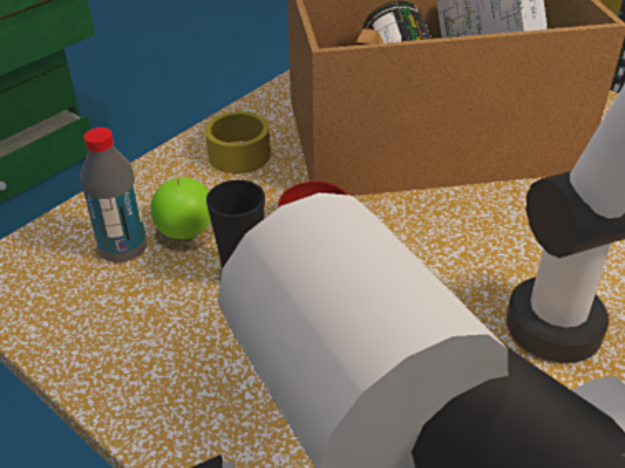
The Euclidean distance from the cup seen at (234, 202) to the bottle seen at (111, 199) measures 14 centimetres.
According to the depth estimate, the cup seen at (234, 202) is 84 centimetres from the camera.
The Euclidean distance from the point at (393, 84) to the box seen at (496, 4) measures 21 centimetres.
